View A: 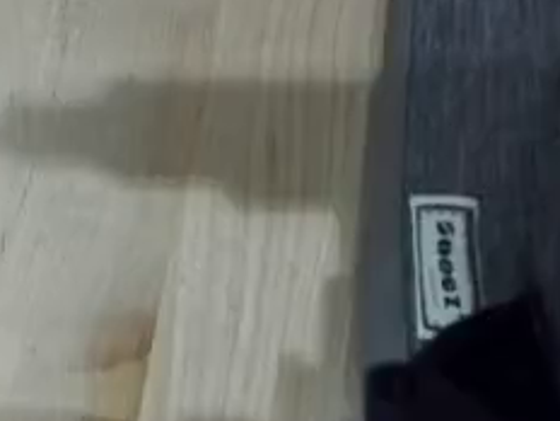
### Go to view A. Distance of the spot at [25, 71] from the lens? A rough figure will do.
Its depth is about 26 centimeters.

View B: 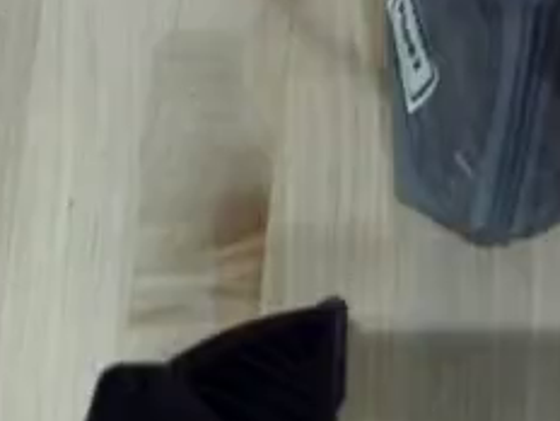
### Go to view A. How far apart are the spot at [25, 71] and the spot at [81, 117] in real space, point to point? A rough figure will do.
About 2 centimeters, straight-line.

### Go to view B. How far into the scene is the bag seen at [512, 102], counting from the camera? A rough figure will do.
Maybe 22 centimeters.

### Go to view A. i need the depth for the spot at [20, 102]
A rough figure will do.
The depth is 26 centimeters.

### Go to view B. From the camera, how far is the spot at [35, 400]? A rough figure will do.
Roughly 31 centimeters from the viewpoint.

